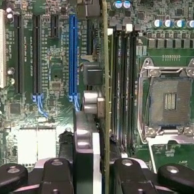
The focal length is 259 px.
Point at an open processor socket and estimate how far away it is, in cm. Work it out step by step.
Location: (170, 98)
Opposite edges: (169, 67), (170, 135)
Size in pixels = sqrt((170 - 169)^2 + (135 - 67)^2) = 68 px
Actual size ≈ 8.0 cm
Depth = focal length * actual size / size in pixels = 259 * 8.0 / 68 = 30.5 cm
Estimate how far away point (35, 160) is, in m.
0.299
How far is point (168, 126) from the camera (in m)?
0.306
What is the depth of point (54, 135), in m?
0.299
